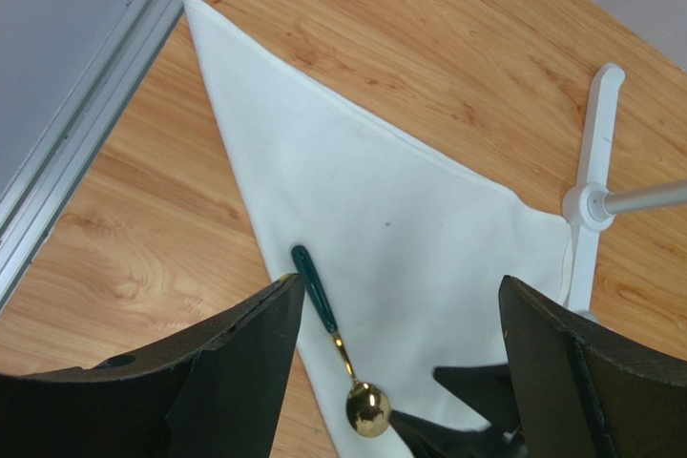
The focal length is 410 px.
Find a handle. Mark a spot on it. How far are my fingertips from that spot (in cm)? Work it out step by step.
Where the fingertips would meet: at (400, 283), depth ≈ 14.9 cm
Handle: at (316, 296), depth ≈ 37.1 cm
Forward = object depth - fingertip depth = 37.1 - 14.9 = 22.2 cm
Right of the fingertips ≈ -7.8 cm
Down from the fingertips ≈ 3.9 cm
Total distance = √(forward² + right² + down²) = √(22.2² + (-7.8)² + 3.9²) = 23.9 cm
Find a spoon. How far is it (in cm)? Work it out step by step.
Pixel: (366, 403)
Edge pixels: (292, 257), (380, 434)
Size in the image = √((380 - 292)² + (434 - 257)²) = 198 px
Actual size ≈ 17.9 cm
Distance from the camera = focal length × actual size / size in the image = 410 × 17.9 / 198 = 37.1 cm
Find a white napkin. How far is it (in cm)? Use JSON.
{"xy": [415, 231], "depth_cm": 41.6}
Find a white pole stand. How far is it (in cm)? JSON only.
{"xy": [593, 204], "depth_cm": 46.2}
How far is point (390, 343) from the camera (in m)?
0.397
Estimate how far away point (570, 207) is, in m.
0.474
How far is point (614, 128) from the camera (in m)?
0.530
